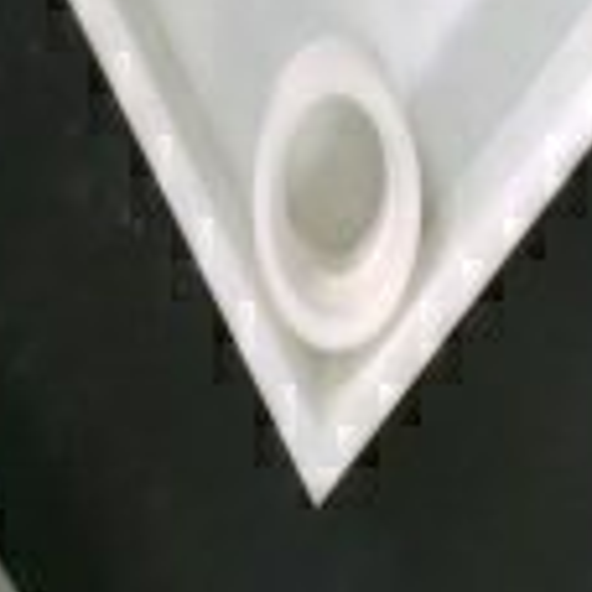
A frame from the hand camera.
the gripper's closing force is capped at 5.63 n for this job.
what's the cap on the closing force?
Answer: 5.63 n
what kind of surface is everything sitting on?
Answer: it's a plain, nearly black surface.
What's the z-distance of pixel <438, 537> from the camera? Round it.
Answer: 0.20m
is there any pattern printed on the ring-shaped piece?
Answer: no, it looks plain
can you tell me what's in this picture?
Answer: a hollow white ring-like piece sits near the pointed corner of a pale tray-like object with raised edges, against a dark background.
